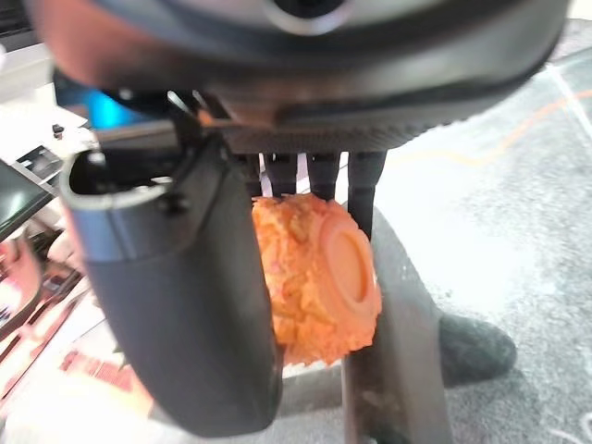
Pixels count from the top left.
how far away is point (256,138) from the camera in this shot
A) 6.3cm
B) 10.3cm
A)
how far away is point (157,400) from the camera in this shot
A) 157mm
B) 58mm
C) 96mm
B)
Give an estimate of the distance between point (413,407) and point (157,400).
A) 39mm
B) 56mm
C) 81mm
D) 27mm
C)
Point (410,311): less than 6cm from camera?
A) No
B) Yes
A)
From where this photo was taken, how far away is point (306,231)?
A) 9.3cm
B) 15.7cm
A)
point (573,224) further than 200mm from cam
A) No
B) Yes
A)
